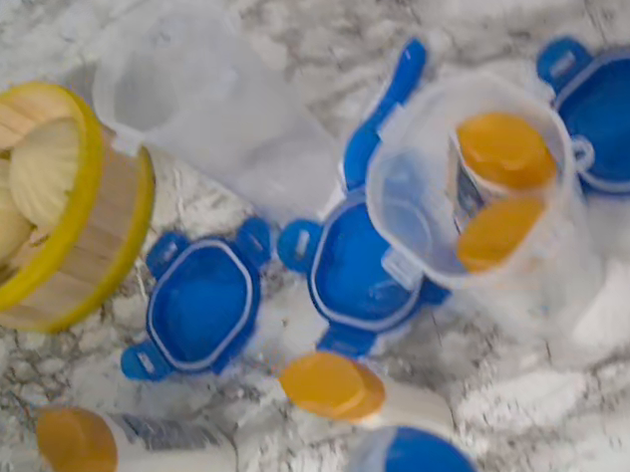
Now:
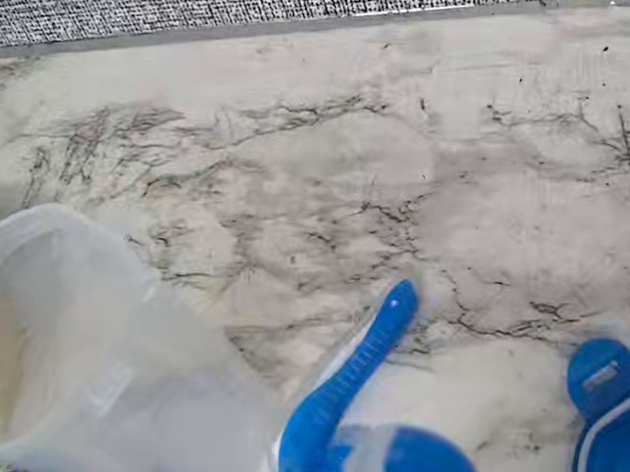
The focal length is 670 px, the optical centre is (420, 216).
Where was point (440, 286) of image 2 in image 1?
[441, 39]
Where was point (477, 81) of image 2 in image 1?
out of view
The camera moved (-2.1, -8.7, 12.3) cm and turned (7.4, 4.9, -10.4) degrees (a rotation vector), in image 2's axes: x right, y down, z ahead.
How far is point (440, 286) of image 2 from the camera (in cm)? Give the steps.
Same point in image 1: (441, 39)
Lens distortion: small, but non-square pixels can throw off triangulation
Estimated depth: about 35.8 cm
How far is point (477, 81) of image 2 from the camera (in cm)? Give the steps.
Same point in image 1: out of view, so can't triangulate
Estimated depth: about 42.0 cm
